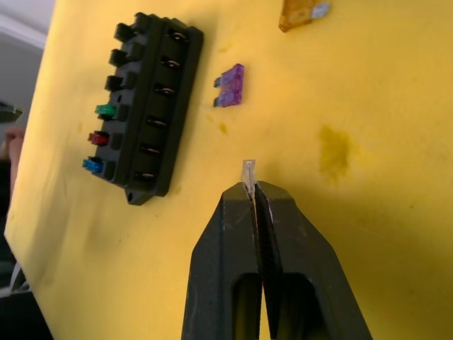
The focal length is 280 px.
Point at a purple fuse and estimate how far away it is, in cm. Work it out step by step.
Position in the image: (231, 86)
Endpoints: (227, 106), (229, 69)
Size in the image = √((229 - 227)² + (106 - 69)²) = 37 px
True size ≈ 1.8 cm
Depth = focal length · true size / size in the image = 280 · 1.8 / 37 = 13.6 cm
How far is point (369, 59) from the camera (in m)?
0.088
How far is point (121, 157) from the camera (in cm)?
13.9
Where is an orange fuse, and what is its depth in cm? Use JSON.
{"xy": [301, 15], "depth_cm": 10.7}
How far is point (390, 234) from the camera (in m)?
0.077
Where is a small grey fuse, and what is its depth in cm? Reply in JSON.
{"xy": [248, 173], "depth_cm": 10.6}
